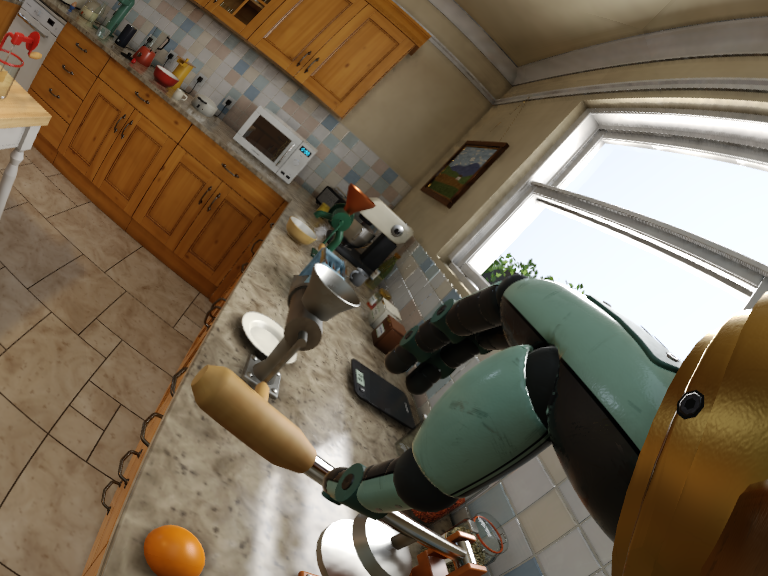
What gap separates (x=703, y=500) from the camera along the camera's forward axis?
2.5 cm

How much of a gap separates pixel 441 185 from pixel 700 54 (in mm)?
1698

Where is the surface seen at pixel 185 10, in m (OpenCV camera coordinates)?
(-1.516, -2.120, 2.102)

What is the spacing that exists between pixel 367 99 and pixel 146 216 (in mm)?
1760

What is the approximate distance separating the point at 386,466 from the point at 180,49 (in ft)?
10.57

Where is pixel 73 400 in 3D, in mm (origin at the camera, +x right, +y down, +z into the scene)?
(-1188, 430, 1080)

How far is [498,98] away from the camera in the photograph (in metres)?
2.70

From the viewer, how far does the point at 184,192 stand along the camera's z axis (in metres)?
2.10

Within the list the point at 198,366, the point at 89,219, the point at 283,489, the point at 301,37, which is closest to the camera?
the point at 283,489

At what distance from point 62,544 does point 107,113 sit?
2.34 meters

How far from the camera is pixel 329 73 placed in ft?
7.35

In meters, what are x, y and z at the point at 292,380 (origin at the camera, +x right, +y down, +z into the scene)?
(-0.193, 0.195, 0.776)

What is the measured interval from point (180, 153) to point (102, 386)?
56.54 inches

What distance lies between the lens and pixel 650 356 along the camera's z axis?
56 millimetres

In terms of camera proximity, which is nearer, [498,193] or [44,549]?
[44,549]

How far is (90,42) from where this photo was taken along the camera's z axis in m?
1.59

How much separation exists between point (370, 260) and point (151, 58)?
2.13 metres

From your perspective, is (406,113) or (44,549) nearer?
(44,549)

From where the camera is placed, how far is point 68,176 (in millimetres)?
1916

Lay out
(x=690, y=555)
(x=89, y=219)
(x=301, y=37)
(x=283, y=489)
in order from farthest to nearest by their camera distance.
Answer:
(x=301, y=37), (x=89, y=219), (x=283, y=489), (x=690, y=555)

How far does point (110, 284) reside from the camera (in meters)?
1.70

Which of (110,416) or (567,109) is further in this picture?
(567,109)

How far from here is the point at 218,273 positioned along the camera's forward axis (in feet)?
7.59
